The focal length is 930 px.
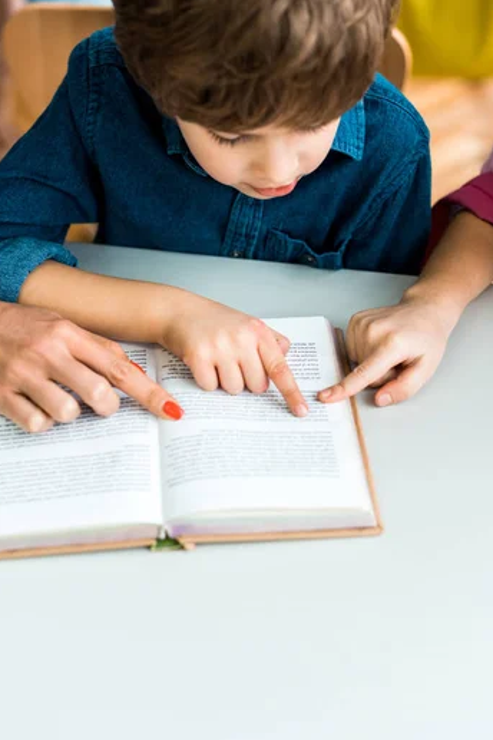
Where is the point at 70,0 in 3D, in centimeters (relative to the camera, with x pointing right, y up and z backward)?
(-38, 81, -205)

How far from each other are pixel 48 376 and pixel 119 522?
188 mm

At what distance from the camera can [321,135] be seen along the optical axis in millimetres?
812

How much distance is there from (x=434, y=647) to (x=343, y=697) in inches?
3.2

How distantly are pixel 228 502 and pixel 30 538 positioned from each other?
157 millimetres

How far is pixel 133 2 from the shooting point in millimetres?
723

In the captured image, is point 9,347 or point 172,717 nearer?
point 172,717

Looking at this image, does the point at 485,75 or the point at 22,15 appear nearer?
the point at 22,15

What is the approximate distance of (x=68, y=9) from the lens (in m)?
1.24

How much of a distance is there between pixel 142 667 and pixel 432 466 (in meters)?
0.31

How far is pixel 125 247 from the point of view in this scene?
108 cm

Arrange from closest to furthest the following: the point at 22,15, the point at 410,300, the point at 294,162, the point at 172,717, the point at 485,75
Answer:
the point at 172,717 < the point at 294,162 < the point at 410,300 < the point at 22,15 < the point at 485,75

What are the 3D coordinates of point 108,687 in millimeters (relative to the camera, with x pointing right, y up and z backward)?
(-98, -224, -657)

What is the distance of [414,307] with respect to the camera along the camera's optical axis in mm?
938

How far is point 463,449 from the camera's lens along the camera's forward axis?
2.74 feet

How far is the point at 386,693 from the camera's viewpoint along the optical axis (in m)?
0.66

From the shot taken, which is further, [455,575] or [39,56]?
[39,56]

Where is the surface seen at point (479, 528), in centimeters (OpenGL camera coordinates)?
(19, -13, -77)

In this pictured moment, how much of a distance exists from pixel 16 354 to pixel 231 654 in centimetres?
35

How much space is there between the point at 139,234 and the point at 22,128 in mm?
595

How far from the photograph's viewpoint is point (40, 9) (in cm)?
125

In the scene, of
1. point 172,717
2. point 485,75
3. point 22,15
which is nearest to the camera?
point 172,717

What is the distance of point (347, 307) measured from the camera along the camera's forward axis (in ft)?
3.24
